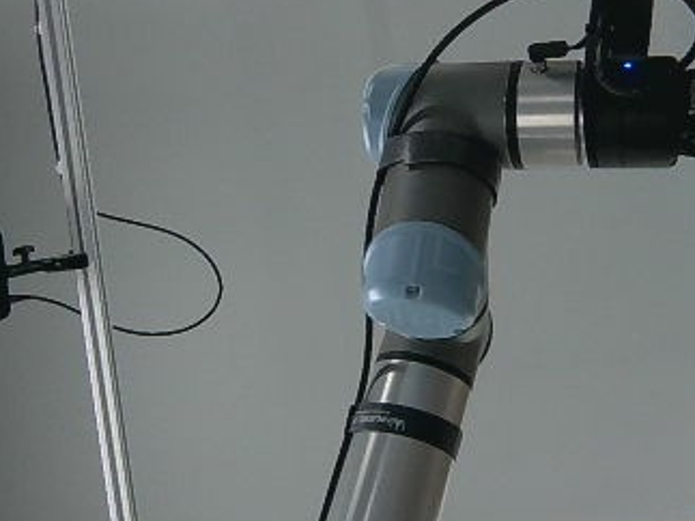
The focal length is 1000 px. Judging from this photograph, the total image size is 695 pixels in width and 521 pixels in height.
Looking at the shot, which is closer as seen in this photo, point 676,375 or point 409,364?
point 409,364

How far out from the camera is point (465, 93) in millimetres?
658

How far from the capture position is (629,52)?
645 mm

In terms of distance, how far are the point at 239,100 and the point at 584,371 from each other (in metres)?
0.79

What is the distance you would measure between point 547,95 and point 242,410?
1260 mm

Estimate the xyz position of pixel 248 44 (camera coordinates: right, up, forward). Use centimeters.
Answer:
(-18.0, 39.4, 180.8)

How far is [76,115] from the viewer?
1.41 meters

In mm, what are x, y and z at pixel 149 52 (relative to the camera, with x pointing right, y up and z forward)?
(-362, 381, 1825)

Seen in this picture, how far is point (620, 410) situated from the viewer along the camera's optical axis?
1.79 meters

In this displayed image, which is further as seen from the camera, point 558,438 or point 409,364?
point 558,438

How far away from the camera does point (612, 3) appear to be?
64.9cm

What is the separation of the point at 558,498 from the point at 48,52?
113.7 centimetres

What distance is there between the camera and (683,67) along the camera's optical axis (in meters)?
0.65

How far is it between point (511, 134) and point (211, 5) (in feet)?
4.18

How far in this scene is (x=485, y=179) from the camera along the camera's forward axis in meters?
0.65

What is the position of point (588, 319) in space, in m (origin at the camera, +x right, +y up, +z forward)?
(0.428, -0.105, 1.776)

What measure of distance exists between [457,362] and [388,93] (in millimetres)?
202

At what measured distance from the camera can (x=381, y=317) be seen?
617mm

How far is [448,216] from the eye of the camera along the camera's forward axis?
0.62 meters

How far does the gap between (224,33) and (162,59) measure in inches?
4.89
